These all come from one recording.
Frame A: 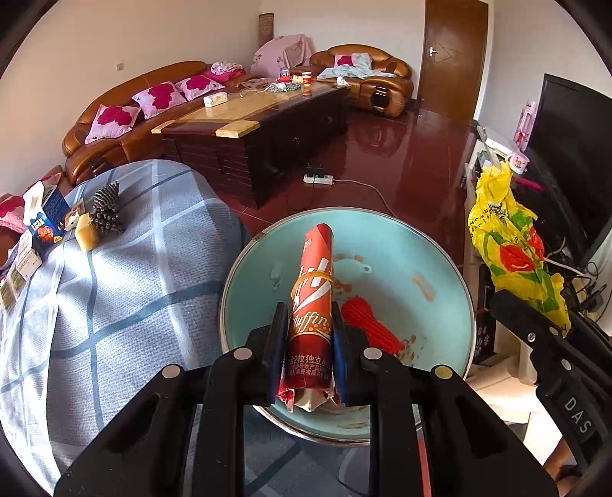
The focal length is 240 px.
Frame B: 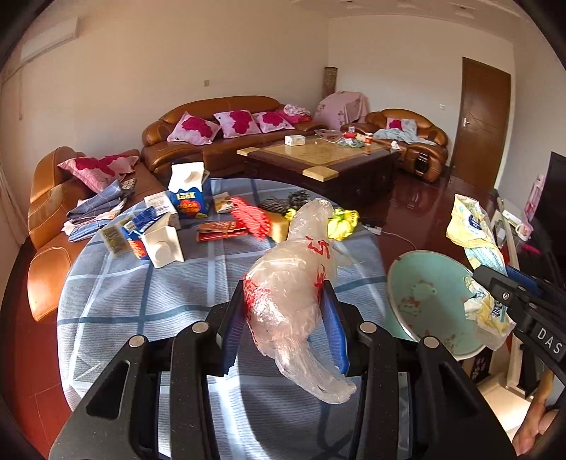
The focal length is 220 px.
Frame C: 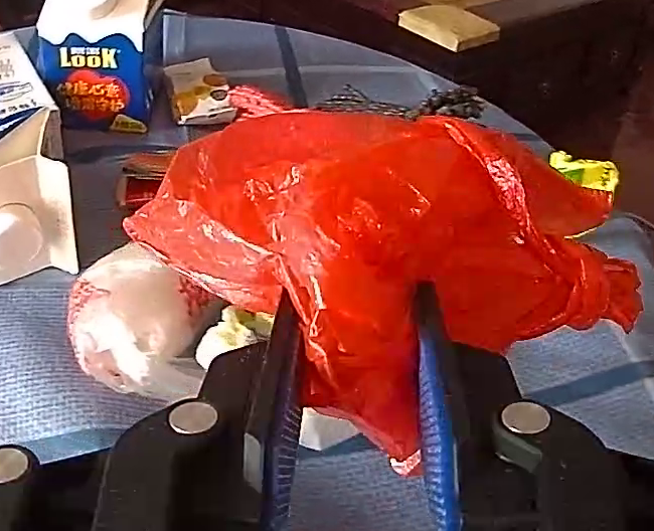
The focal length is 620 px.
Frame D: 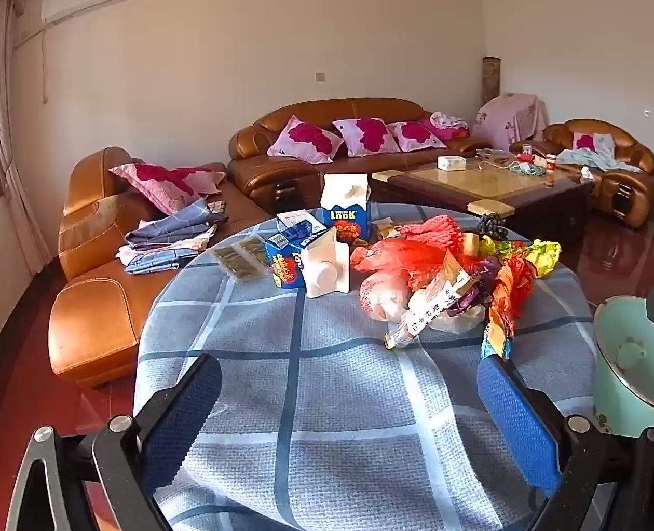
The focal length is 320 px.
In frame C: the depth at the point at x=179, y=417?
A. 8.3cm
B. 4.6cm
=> A
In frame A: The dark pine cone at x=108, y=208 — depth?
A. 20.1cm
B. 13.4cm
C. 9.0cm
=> A
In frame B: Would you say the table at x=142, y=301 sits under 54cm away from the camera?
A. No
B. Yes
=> B
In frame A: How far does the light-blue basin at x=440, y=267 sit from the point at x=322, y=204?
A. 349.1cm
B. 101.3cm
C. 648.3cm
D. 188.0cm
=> B
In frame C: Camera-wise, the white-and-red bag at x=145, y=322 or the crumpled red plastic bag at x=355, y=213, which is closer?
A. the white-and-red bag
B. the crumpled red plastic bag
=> B
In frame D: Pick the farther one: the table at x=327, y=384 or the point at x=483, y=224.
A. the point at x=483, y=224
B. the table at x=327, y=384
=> A
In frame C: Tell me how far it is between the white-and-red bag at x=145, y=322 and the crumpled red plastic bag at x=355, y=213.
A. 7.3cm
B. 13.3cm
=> B
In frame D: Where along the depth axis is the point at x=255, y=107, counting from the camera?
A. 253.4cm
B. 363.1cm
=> A
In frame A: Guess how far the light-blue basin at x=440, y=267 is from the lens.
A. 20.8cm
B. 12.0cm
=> A
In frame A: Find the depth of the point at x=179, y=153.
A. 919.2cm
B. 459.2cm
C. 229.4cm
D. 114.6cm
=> D
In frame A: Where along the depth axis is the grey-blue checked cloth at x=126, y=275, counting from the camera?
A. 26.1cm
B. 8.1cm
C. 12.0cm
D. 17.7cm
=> D
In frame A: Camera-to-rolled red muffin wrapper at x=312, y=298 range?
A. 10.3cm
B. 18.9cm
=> A
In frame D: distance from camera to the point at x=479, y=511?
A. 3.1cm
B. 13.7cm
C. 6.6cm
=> B
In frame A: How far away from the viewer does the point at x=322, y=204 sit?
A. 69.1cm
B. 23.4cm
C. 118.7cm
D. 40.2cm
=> C
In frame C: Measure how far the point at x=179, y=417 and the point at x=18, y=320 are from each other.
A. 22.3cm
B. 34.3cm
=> A
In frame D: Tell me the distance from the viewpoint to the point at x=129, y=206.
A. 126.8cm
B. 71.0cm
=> A
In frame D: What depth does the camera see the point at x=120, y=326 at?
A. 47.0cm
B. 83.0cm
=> B
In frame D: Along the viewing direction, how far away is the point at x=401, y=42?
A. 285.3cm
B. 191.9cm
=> A
